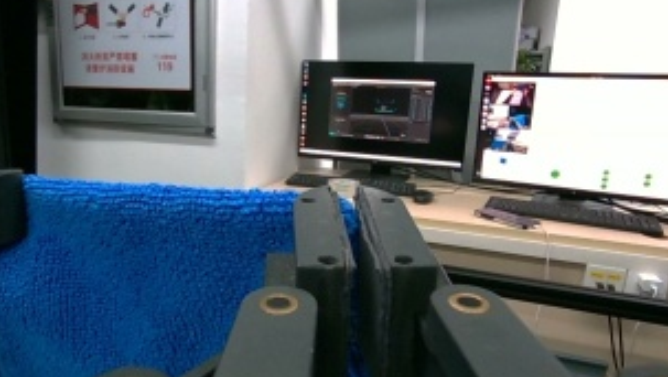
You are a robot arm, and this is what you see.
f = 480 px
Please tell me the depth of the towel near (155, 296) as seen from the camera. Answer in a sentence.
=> It's 0.5 feet away.
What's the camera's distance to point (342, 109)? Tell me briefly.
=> Around 5.8 feet.
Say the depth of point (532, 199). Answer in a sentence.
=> That's 5.0 feet.
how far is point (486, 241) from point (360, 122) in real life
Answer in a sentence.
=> I get 2.3 feet.
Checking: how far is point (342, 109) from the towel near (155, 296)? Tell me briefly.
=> About 5.4 feet apart.
